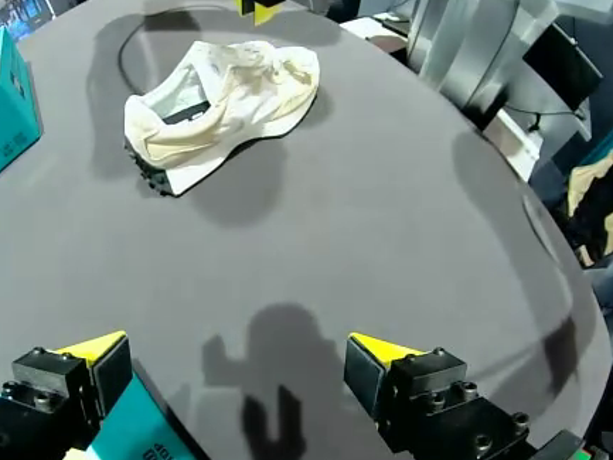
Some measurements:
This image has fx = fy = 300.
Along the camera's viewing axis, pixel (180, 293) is 0.28 meters out.
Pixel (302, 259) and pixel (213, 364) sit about 0.14 meters from each other.
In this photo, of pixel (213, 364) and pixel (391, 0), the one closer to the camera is pixel (213, 364).
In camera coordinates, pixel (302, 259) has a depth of 0.32 meters.
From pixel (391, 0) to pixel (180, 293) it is 1.31 meters.
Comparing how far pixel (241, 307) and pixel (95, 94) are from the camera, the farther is pixel (95, 94).
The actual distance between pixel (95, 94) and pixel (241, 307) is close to 0.43 meters.
